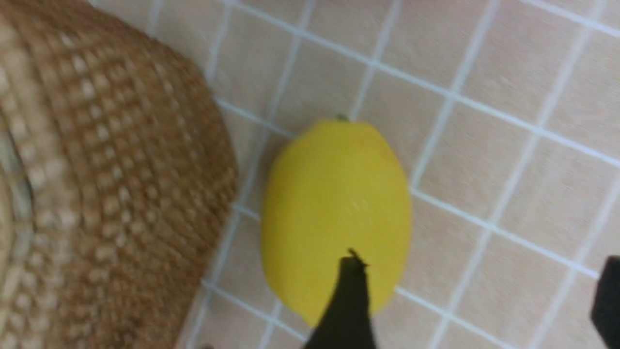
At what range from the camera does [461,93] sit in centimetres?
19.9

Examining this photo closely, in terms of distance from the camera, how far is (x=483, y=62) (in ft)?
0.642

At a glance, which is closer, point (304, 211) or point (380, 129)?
point (304, 211)

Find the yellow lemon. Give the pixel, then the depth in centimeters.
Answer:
(336, 214), 16.6 centimeters

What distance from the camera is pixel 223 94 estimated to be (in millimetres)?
230

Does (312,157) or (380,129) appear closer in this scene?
(312,157)

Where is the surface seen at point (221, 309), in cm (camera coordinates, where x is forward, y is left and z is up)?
(23.9, 5.0, -7.1)

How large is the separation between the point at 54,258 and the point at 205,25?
154 mm

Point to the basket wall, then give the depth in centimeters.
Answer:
(112,194), 13.4 centimeters

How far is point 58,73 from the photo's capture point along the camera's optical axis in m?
0.124

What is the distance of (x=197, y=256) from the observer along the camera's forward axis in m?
0.209

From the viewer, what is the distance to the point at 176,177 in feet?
0.559

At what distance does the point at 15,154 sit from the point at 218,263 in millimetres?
139

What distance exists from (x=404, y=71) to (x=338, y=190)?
0.075 metres

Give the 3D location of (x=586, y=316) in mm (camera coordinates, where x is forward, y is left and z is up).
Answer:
(104, -65, -32)

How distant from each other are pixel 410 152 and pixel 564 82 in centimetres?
7.0

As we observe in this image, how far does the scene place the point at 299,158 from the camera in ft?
0.572

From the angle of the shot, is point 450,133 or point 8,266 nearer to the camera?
point 8,266

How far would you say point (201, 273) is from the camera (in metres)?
0.226
